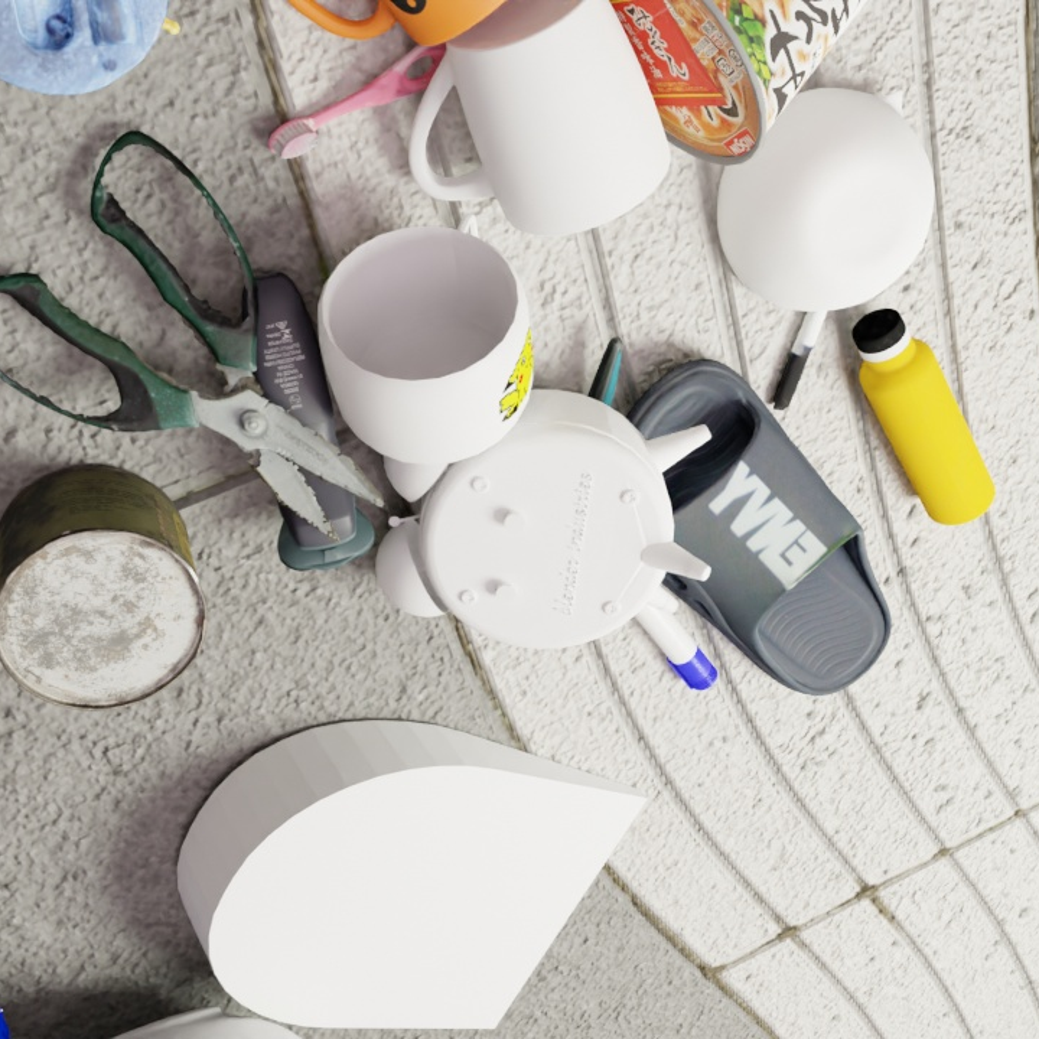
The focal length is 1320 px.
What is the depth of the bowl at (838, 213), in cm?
67.0
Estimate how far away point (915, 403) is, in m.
0.742
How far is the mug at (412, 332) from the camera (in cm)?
60.4
